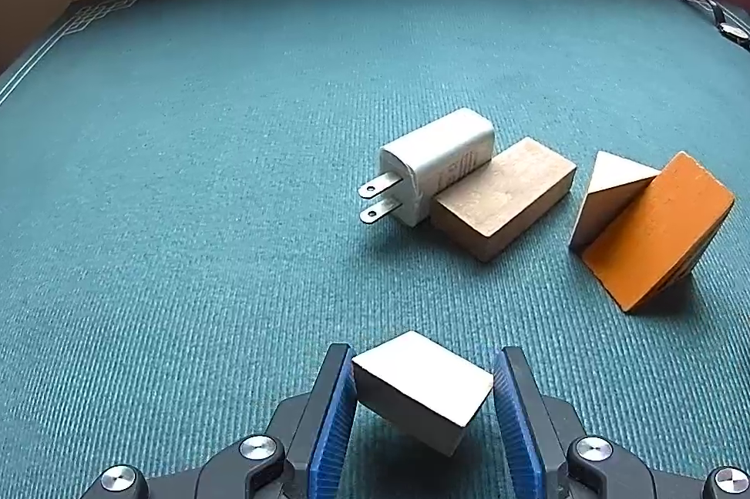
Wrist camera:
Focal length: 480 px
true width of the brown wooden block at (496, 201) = 3.0 cm.
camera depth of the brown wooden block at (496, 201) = 17.4 cm.
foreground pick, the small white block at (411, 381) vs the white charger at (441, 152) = The small white block.
